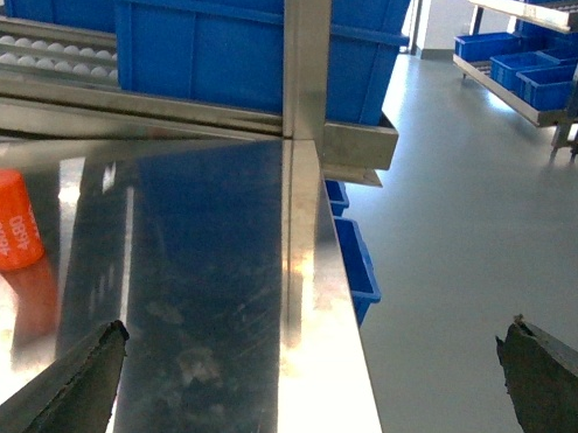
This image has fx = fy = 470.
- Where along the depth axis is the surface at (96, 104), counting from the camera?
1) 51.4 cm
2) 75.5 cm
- 2) 75.5 cm
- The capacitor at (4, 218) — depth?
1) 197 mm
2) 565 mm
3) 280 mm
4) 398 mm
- 4) 398 mm
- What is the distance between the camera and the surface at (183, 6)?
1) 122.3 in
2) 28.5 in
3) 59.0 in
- 2) 28.5 in
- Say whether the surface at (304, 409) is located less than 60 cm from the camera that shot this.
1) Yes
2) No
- 1) Yes
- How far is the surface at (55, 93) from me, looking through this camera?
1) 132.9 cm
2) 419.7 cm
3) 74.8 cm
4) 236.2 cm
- 3) 74.8 cm
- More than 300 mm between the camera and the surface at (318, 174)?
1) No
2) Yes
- 2) Yes
